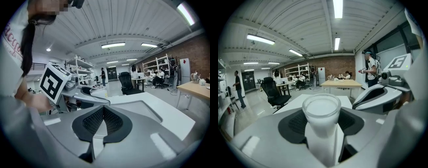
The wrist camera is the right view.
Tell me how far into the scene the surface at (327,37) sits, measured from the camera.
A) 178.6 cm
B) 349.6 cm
A
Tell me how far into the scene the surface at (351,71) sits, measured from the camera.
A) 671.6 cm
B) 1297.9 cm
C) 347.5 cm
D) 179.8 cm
C
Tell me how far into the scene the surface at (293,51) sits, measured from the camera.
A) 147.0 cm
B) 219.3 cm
B
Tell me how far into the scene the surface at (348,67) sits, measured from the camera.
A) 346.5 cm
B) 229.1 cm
A
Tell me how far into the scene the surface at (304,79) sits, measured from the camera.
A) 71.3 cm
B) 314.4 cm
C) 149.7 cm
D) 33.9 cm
B
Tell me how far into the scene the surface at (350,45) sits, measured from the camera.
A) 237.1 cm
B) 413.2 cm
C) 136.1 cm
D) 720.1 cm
A
